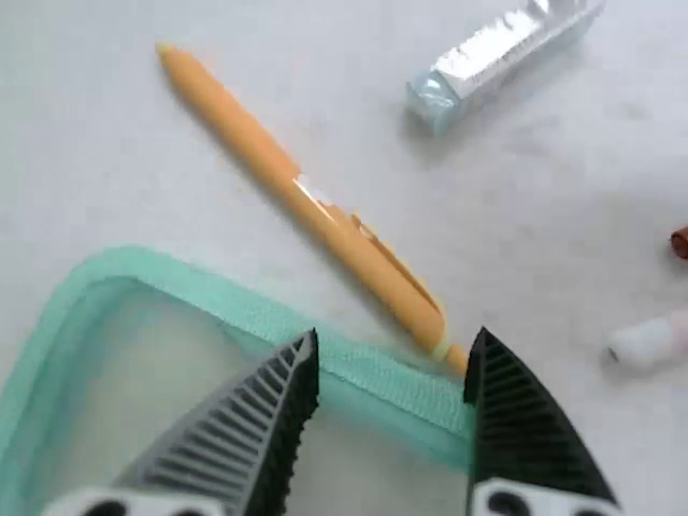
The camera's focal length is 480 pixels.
Tell me how far it is between the spot at pixel (105,464) and the spot at pixel (310,363). I need it in inches.
=> ~3.5 inches.
Does the spot at pixel (200,466) or the spot at pixel (105,464) sit farther from the camera?
=> The spot at pixel (105,464).
How much extra depth does the spot at pixel (242,343) have over the spot at pixel (310,363) in inches?
=> ~1.6 inches.
If I'm looking through this camera, how far away is the spot at pixel (333,214) in inches?
=> ~6.0 inches.
